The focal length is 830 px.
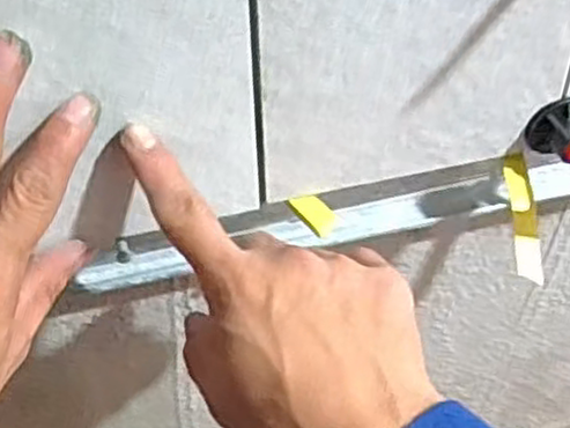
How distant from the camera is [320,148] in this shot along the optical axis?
0.391m

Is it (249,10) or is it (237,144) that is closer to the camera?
(249,10)

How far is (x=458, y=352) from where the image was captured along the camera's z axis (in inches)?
23.46

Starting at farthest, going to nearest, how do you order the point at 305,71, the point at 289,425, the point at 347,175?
the point at 347,175
the point at 305,71
the point at 289,425

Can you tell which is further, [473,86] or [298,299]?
[473,86]

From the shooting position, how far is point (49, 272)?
36.6 cm

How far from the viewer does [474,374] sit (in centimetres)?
62.2

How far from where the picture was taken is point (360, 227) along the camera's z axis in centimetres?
46.0

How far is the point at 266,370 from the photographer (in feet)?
1.019

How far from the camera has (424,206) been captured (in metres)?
0.476

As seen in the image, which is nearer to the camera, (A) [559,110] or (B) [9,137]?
(B) [9,137]

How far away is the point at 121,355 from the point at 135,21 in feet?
0.825

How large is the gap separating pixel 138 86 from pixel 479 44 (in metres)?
0.152

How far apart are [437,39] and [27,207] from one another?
7.38 inches

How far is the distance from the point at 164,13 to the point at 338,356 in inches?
5.77

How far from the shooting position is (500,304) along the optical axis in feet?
1.872

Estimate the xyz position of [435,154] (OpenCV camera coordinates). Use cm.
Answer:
(7.4, -2.9, 41.7)

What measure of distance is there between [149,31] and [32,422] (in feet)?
1.039

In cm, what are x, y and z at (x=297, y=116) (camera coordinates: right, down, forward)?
(0.5, -4.4, 37.3)

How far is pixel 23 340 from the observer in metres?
0.350

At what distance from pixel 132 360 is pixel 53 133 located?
226mm

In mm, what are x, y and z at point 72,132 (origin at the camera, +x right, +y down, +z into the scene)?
(-85, -32, 326)

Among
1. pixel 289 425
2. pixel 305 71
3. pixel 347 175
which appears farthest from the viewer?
pixel 347 175
